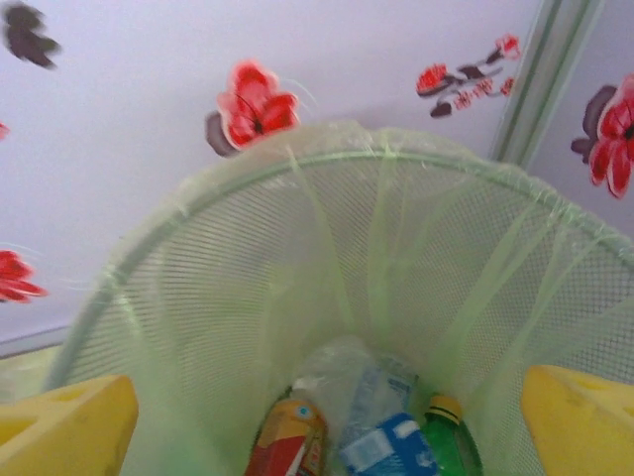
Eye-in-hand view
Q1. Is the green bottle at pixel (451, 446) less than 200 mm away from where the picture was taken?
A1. No

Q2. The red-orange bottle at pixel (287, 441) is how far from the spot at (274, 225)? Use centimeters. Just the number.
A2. 20.0

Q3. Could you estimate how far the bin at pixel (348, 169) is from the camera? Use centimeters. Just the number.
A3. 22.9

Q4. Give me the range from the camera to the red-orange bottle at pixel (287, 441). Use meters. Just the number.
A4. 0.327

